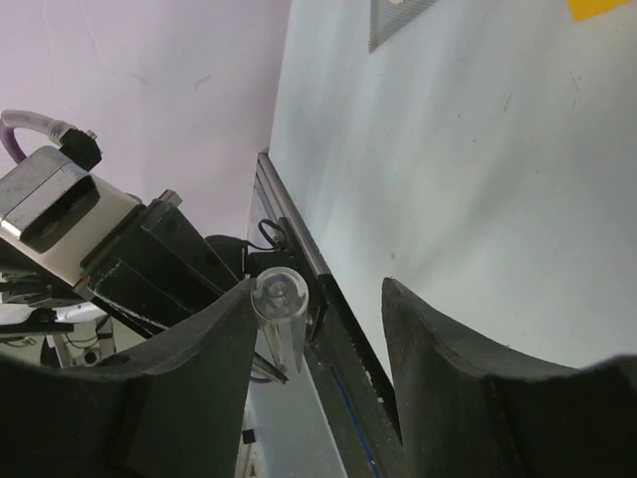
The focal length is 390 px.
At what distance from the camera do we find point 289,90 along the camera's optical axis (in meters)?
0.591

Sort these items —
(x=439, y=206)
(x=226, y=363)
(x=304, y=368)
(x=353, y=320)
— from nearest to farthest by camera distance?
(x=226, y=363)
(x=439, y=206)
(x=353, y=320)
(x=304, y=368)

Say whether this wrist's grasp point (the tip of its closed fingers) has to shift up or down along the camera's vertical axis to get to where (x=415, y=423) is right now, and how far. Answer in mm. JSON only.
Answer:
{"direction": "down", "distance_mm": 26}

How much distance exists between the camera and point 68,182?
0.582ft

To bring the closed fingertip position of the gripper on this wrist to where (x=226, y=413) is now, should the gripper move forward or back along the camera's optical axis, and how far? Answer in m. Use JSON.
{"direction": "back", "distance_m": 0.057}

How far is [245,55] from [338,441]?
59.9cm

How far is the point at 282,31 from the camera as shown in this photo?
2.124ft

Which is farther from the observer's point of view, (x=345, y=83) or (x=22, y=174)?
(x=345, y=83)

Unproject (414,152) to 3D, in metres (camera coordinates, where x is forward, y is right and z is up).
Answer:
(0.300, 0.071, 0.068)

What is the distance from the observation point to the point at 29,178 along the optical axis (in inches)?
6.93

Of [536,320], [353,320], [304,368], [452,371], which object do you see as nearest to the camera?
[452,371]

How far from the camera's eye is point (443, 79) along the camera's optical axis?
267 millimetres

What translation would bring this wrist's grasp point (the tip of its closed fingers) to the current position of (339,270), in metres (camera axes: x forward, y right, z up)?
(0.278, 0.020, -0.015)

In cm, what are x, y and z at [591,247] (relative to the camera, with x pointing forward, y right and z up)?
(17.6, 12.3, -0.3)

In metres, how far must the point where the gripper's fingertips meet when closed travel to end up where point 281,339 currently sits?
0.027

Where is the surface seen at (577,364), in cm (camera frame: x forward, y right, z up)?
(18.2, 12.1, -5.8)

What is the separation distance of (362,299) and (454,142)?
0.178 metres

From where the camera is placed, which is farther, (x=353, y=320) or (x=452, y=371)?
(x=353, y=320)

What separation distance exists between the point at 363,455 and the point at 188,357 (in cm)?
35.4

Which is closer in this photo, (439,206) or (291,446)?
(439,206)

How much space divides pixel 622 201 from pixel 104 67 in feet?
2.244

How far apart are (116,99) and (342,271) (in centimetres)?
49.0

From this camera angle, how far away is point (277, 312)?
127mm

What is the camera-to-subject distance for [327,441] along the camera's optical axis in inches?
17.82

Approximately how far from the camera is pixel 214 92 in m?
0.672

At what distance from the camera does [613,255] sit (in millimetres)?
167

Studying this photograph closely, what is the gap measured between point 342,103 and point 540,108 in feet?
0.813
